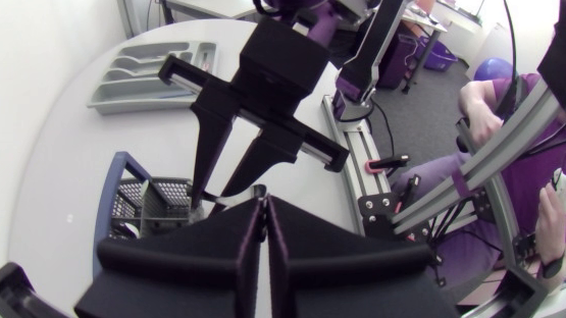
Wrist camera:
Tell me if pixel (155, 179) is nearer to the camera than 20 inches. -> Yep
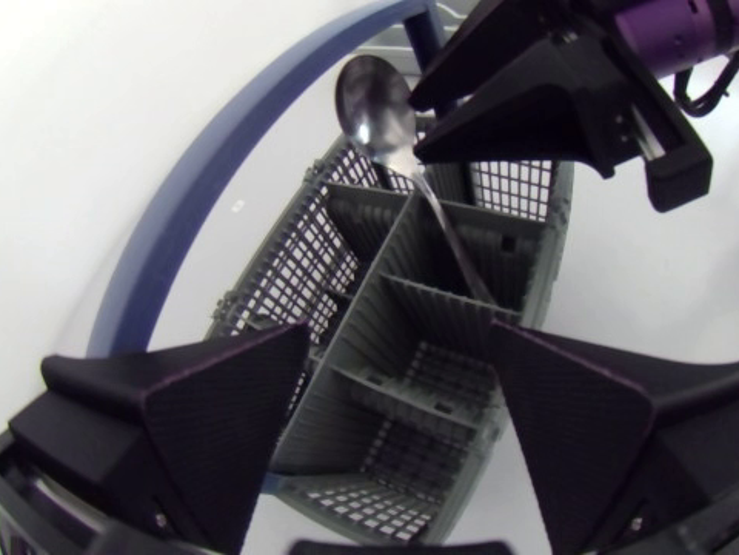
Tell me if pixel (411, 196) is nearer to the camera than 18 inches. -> Yep
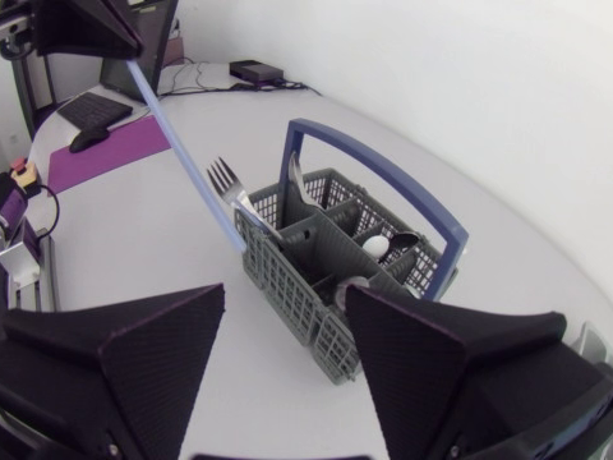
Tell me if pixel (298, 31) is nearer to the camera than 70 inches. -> Yep
